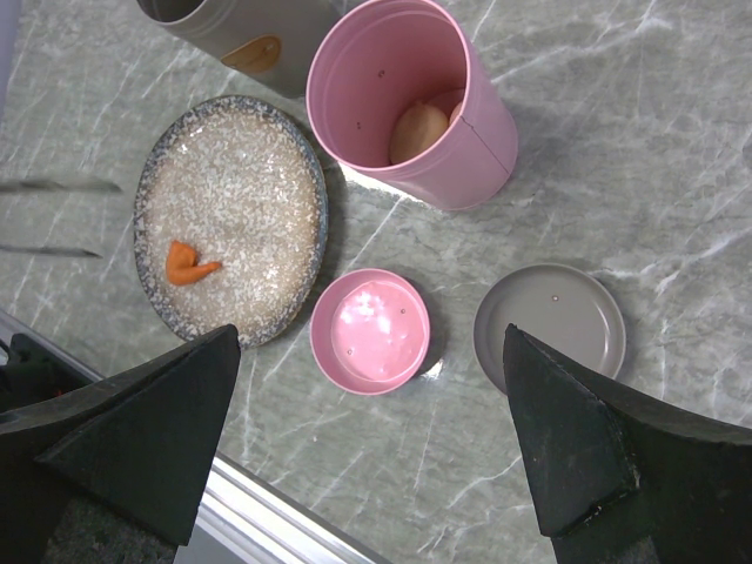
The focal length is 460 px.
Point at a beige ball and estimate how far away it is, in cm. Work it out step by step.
Position in the image: (424, 122)
Endpoints: (390, 157), (437, 109)
Size in pixels = √((437 − 390)² + (157 − 109)²) = 67 px
Real size ≈ 5.4 cm
Distance from the camera = focal length × real size / size in pixels = 460 × 5.4 / 67 = 37.1 cm
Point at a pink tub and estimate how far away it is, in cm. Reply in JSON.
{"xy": [395, 53], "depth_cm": 32.4}
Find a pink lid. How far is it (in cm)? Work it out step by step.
Position in the image: (369, 322)
Endpoints: (370, 269), (370, 394)
Size in pixels = 394 − 269 = 125 px
Real size ≈ 11.2 cm
Distance from the camera = focal length × real size / size in pixels = 460 × 11.2 / 125 = 41.2 cm
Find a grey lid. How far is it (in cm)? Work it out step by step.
Position in the image: (555, 302)
Endpoints: (475, 326), (622, 318)
Size in pixels = √((622 − 475)² + (326 − 318)²) = 147 px
Real size ≈ 10.9 cm
Distance from the camera = focal length × real size / size in pixels = 460 × 10.9 / 147 = 34.1 cm
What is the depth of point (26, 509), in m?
0.064
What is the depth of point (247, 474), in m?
0.509
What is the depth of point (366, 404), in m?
0.447
